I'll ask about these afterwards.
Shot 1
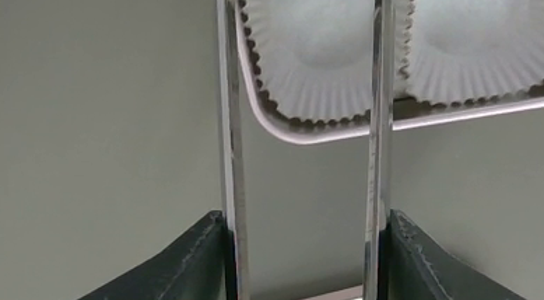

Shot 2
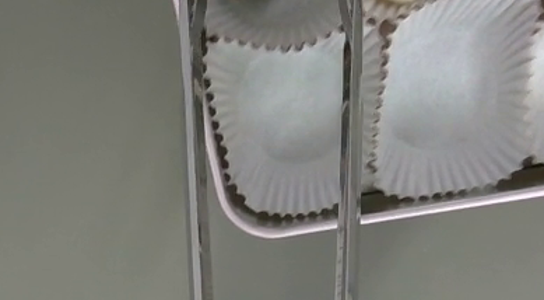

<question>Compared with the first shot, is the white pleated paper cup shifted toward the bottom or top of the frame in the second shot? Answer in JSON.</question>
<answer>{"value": "bottom"}</answer>
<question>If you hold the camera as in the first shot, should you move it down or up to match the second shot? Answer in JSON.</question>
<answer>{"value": "up"}</answer>
